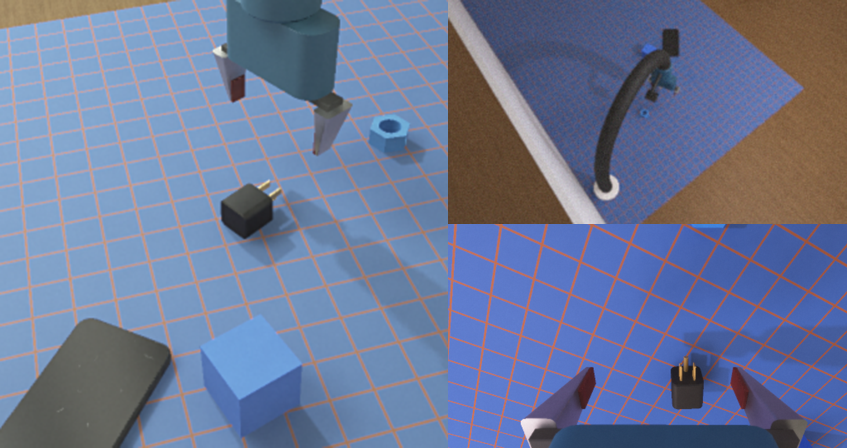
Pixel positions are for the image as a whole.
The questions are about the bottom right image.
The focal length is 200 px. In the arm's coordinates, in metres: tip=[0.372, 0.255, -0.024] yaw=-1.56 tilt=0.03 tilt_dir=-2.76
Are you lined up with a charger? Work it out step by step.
Charger: pixel (686, 386)
Where the gripper would land: (661, 331)
Gap right in the picture ≈ 0.023 m
Gap up in the picture ≈ -0.041 m
Picture right, in the arm's axes = (cos(yaw), sin(yaw)) = (cos(-1.56), sin(-1.56)) = (0.011, -1.000)
Picture up, in the arm's axes = (-sin(yaw), cos(yaw)) = (1.000, 0.011)
Move = gap right × picture right + gap up × picture up = 0.023 × (0.011, -1.000) + (-0.041) × (1.000, 0.011) = (-0.041, -0.023) m
Target = tip + move = (0.372, 0.255) + (-0.041, -0.023) = (0.331, 0.232) m
Length of the move = √((-0.041)² + (-0.023)²) = 0.047 m
Lined up (within 0.02 m)? 0.047 ≥ 0.02, so no
